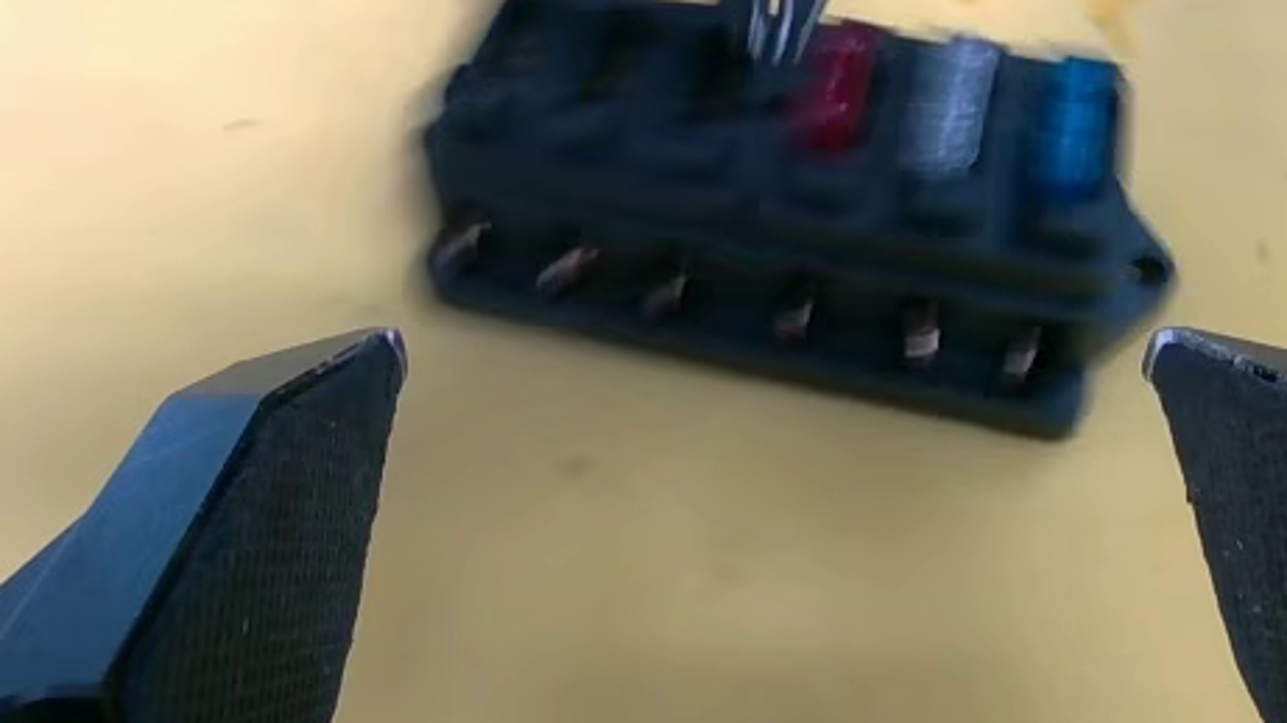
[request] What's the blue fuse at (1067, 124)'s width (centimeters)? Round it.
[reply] 1cm
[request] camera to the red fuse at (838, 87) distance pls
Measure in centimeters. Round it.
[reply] 15cm
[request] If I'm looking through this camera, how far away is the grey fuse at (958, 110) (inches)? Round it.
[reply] 6in
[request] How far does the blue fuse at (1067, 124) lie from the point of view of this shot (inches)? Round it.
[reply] 6in
